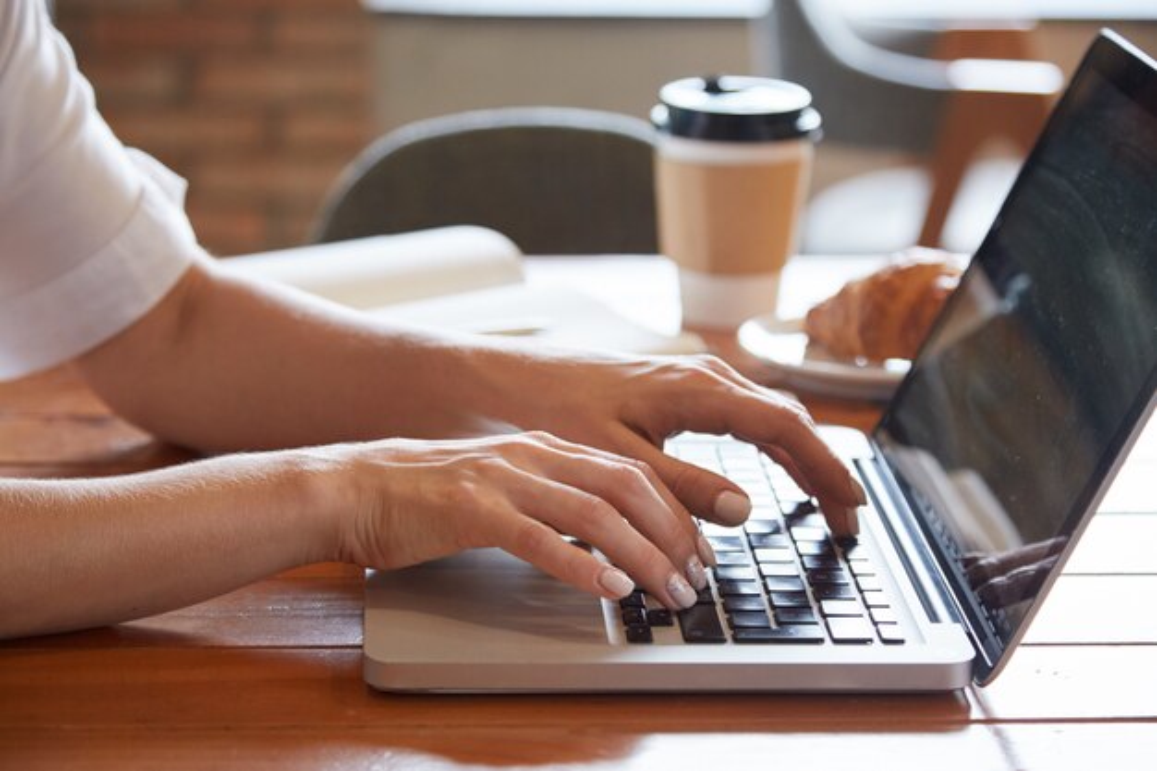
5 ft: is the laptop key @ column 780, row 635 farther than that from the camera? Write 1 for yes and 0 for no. 0
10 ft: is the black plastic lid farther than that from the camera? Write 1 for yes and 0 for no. 0
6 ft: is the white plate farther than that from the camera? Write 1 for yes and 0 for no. 0
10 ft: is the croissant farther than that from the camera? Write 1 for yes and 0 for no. 0
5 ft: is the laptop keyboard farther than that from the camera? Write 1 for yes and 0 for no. 0
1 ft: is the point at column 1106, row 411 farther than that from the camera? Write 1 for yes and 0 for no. 1
